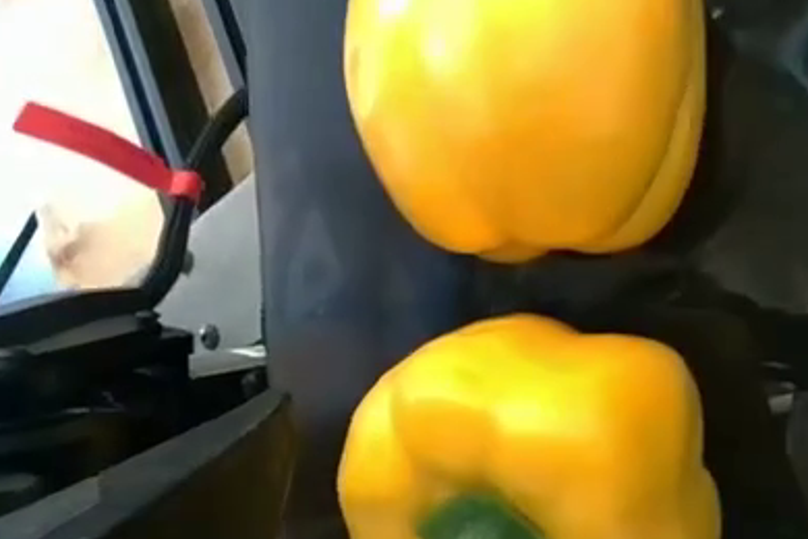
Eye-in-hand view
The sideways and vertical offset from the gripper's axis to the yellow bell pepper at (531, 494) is 0.1 inches left and 0.5 inches down.
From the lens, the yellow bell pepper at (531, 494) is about 4.4 inches away.
